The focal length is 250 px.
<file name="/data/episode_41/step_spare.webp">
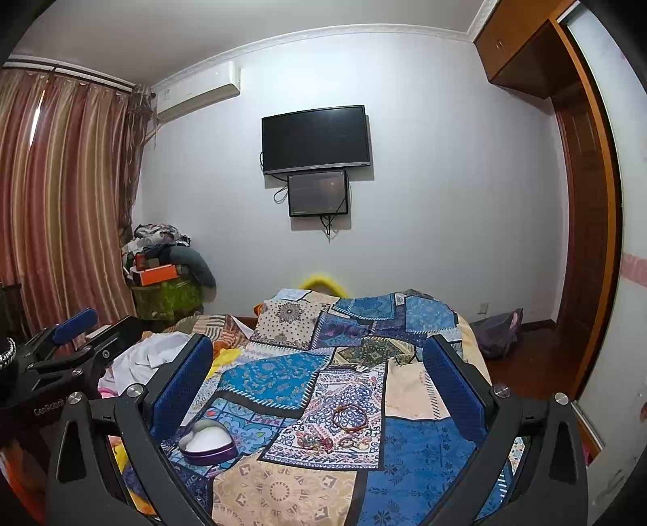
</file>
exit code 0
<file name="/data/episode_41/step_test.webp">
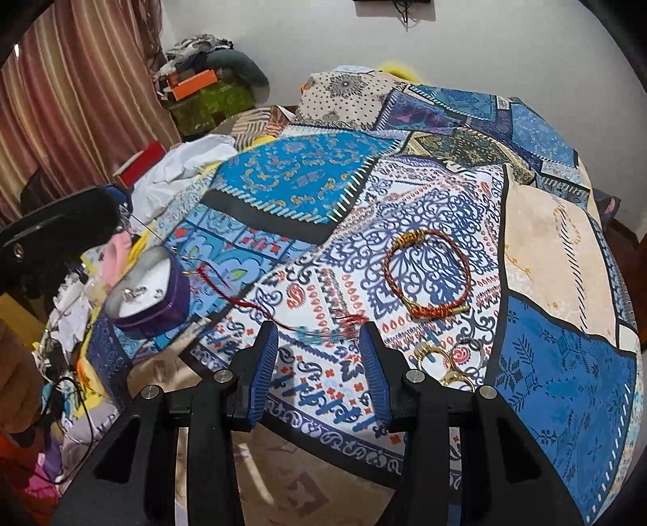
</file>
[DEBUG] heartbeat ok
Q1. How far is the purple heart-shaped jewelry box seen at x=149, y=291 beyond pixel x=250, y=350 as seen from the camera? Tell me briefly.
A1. It's 0.4 feet farther away.

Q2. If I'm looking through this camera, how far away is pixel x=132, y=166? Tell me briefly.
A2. I'd estimate 2.9 feet.

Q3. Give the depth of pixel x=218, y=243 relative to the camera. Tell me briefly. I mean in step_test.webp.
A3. Looks like 0.9 feet.

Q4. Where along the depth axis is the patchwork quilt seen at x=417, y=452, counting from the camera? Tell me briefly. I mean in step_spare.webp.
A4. Roughly 0.9 feet from the viewpoint.

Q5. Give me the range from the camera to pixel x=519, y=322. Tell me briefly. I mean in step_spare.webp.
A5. It's about 4.2 feet away.

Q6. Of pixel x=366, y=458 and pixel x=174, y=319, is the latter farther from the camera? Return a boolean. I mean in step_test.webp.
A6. true

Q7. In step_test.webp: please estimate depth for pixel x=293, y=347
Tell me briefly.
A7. Roughly 0.5 feet from the viewpoint.

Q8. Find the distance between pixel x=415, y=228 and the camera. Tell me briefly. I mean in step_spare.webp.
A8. About 5.2 feet from the camera.

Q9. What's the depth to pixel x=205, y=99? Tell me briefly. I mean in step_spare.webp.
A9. 5.2 feet, roughly.

